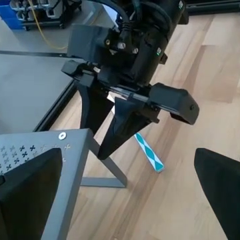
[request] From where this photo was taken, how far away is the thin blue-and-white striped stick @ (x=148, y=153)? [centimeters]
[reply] 35.6cm
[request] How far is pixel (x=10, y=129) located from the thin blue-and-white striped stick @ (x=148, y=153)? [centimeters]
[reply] 190.2cm
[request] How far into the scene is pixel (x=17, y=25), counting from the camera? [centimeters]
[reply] 322.4cm
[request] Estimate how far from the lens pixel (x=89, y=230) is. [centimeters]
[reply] 32.2cm
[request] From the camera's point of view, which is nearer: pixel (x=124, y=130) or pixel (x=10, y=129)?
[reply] pixel (x=124, y=130)
